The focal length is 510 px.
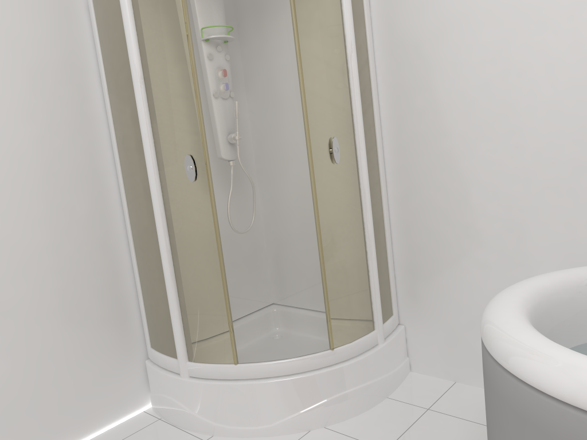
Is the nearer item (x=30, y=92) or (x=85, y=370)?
(x=30, y=92)

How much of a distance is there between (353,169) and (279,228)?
863 mm

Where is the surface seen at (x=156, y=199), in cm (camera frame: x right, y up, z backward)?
(-56, 8, -206)

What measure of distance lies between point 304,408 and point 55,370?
1049 millimetres

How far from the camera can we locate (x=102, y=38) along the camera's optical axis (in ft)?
7.05

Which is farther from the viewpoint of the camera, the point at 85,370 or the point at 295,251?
the point at 295,251

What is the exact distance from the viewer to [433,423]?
6.69 ft

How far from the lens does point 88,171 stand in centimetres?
222

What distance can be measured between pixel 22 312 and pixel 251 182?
1.17 meters

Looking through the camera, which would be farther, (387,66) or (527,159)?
(387,66)

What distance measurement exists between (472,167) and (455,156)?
0.29 feet

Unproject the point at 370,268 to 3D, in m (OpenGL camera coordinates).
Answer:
(0.33, -0.21, -2.22)

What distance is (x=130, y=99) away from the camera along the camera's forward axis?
2067mm

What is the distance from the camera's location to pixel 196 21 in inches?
94.8

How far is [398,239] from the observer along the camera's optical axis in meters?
2.40

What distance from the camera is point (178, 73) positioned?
1932 mm

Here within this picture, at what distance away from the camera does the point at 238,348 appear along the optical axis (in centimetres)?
276

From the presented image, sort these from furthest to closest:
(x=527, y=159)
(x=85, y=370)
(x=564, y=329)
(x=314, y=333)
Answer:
1. (x=314, y=333)
2. (x=85, y=370)
3. (x=527, y=159)
4. (x=564, y=329)

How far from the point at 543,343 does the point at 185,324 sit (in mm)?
1427

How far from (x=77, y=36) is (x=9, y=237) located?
0.89m

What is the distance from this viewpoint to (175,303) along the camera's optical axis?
6.96 ft

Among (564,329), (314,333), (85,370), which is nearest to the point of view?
(564,329)

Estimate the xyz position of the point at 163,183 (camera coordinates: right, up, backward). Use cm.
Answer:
(-53, 15, -205)
